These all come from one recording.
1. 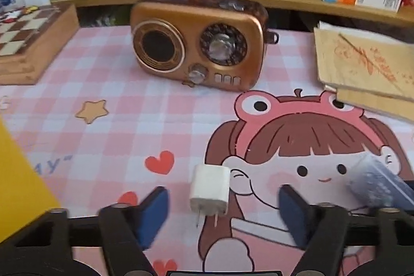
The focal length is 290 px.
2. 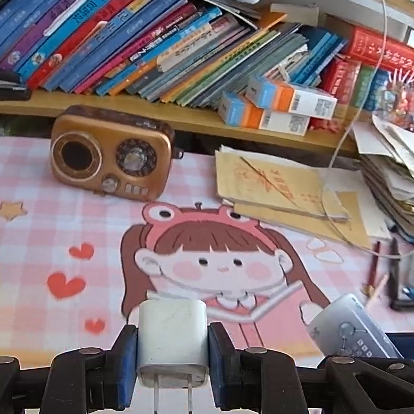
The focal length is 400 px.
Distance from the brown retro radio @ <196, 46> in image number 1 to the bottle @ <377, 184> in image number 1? approx. 0.200 metres
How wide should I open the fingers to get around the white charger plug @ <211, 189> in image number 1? approx. 0.026 metres
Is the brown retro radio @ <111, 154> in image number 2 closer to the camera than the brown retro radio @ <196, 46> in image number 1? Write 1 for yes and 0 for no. 0
